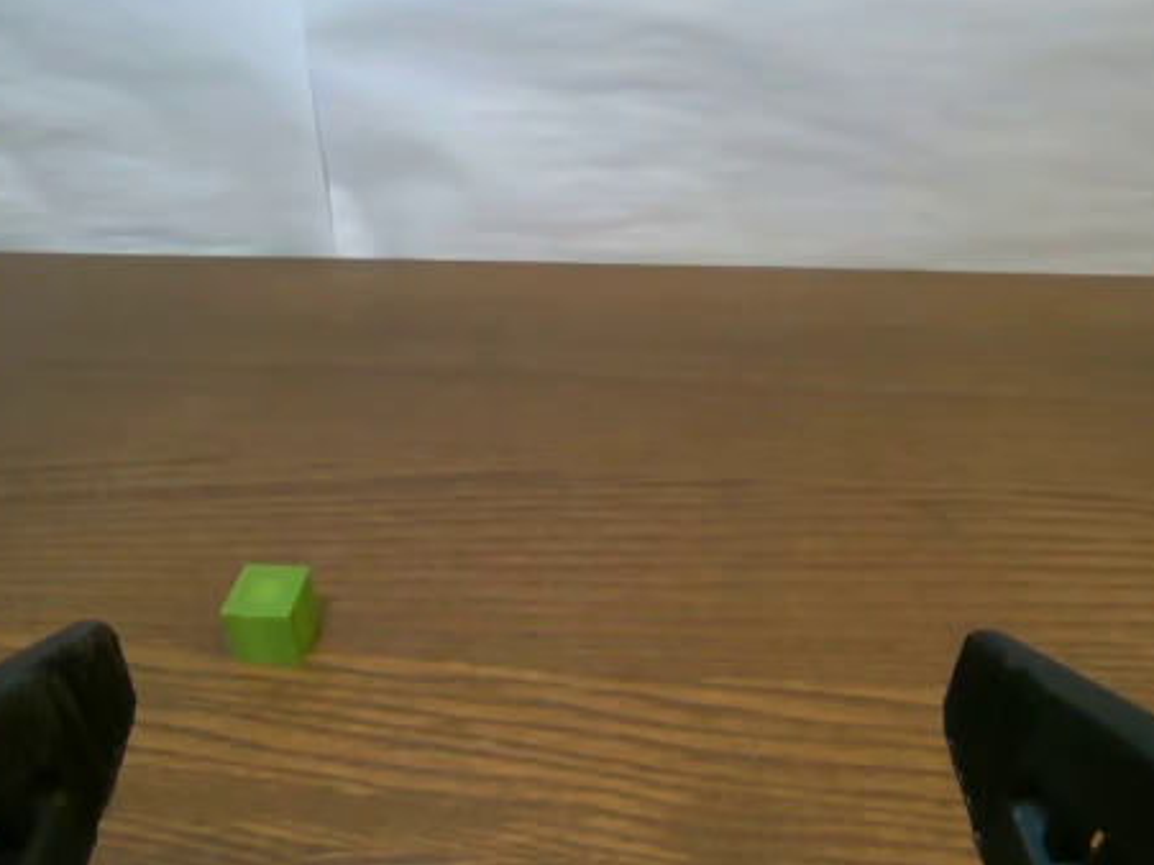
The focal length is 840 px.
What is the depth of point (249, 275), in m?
0.62
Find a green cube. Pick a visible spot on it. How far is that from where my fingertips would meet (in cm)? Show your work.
Where the fingertips would meet: at (536, 673), depth ≈ 9.9 cm
Green cube: at (272, 607), depth ≈ 30.7 cm
Forward = object depth - fingertip depth = 30.7 - 9.9 = 20.8 cm
Right of the fingertips ≈ -9.6 cm
Down from the fingertips ≈ 4.0 cm
Distance = √(forward² + right² + down²) = √(20.8² + (-9.6)² + 4.0²) = 23.3 cm
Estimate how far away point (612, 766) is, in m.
0.28
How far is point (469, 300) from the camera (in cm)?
57.8
